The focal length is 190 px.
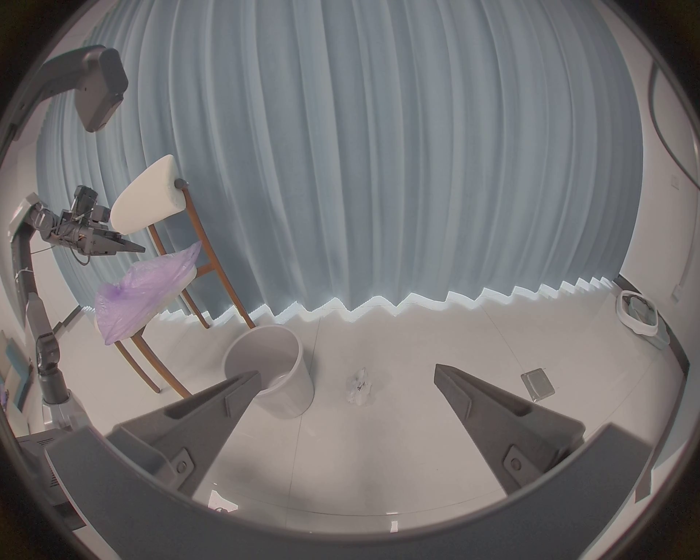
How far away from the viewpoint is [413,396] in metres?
0.53

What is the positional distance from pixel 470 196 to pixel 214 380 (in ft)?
4.01

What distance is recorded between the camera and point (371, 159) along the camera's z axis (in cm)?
57.3

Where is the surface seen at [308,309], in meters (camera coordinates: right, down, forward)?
(-0.198, 0.141, 0.897)

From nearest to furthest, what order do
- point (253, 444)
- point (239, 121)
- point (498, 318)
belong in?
point (253, 444), point (239, 121), point (498, 318)

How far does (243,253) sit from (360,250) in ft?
1.65

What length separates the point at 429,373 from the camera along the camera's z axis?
59.1 cm

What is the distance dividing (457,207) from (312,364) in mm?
823

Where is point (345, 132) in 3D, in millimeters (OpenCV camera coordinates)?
(-15, -498, 532)

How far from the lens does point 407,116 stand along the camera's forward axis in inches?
18.83

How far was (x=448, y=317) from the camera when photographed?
0.81 m

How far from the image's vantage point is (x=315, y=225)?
725mm

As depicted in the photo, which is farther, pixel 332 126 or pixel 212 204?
pixel 212 204

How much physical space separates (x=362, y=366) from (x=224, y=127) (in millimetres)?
1029

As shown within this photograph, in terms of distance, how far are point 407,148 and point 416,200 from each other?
0.19 m

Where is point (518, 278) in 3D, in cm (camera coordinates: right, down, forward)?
(96.3, -1.1, 84.3)

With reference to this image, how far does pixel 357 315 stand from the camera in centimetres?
85.3

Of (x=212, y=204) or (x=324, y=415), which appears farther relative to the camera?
(x=212, y=204)

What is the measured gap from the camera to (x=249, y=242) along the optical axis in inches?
28.33

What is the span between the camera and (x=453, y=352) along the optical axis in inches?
25.64

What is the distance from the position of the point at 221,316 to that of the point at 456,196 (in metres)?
1.23

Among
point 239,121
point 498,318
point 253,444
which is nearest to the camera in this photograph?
point 253,444

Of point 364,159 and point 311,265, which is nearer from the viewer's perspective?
point 364,159
